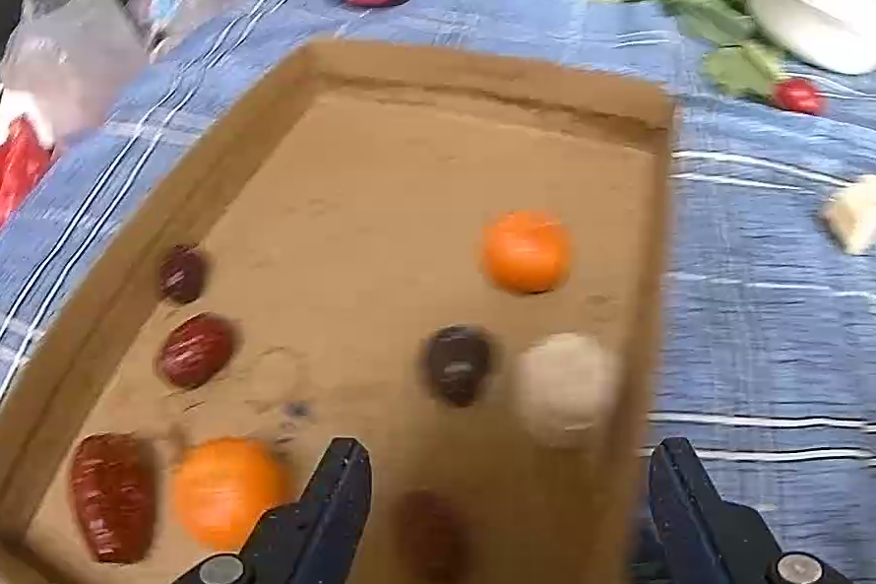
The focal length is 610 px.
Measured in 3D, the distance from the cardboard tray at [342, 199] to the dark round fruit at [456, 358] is 117 millimetres.
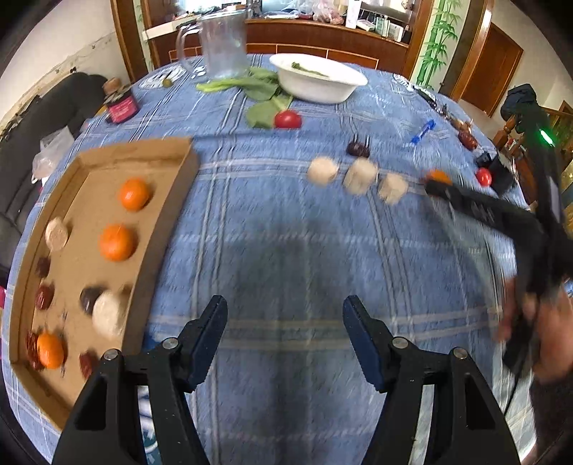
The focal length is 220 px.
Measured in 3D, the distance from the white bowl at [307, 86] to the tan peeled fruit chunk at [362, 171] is 171 millimetres.
